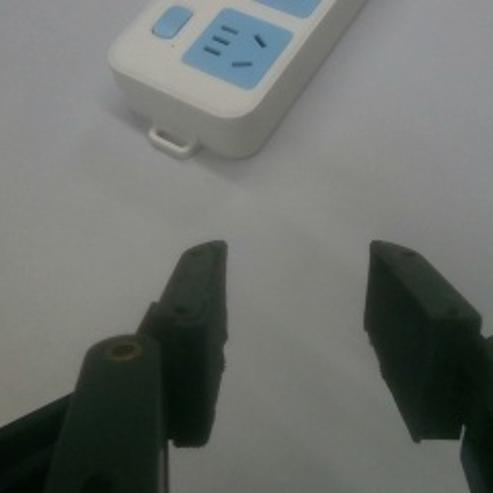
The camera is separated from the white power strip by 17.5 centimetres.
